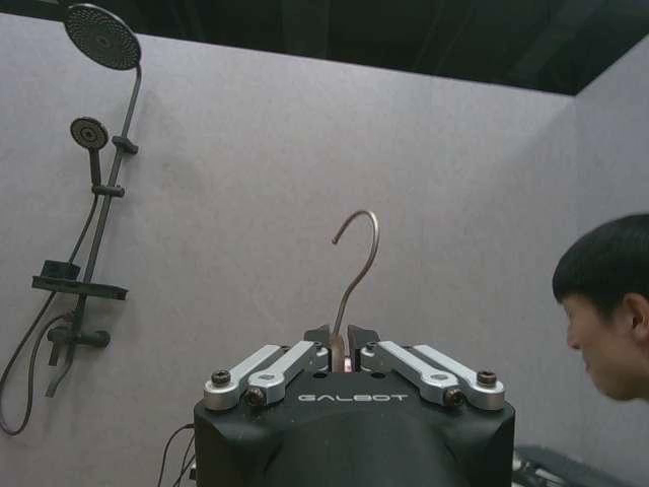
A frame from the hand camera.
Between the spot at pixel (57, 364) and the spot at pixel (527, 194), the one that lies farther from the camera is the spot at pixel (527, 194).
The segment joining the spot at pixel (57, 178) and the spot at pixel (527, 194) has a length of 1.86 meters.
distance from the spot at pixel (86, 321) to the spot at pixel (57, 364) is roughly 0.17 meters
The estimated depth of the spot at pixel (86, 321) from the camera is 1.40 meters.
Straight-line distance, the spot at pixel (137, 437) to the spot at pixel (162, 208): 0.81 meters.
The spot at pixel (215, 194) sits 1.53 meters from the camera.
